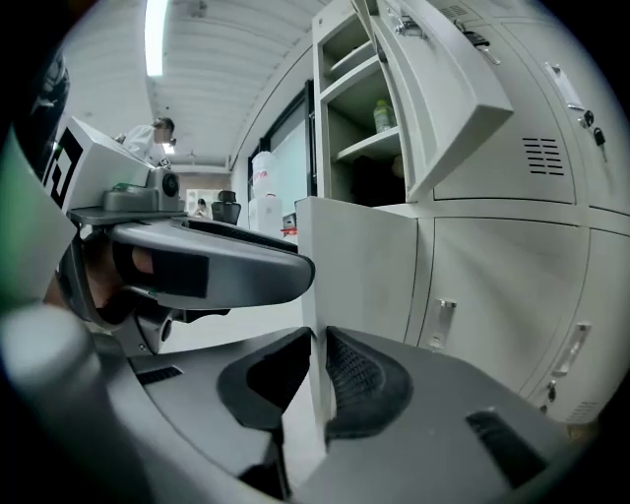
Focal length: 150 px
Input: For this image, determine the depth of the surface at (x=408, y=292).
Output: about 240mm
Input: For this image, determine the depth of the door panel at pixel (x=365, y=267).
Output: about 140mm
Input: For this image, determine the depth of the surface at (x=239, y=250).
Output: about 64mm
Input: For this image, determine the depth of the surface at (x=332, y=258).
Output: about 120mm
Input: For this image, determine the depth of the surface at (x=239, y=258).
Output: about 63mm
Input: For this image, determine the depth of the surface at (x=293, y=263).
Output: about 83mm
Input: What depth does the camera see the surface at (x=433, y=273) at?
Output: about 233mm
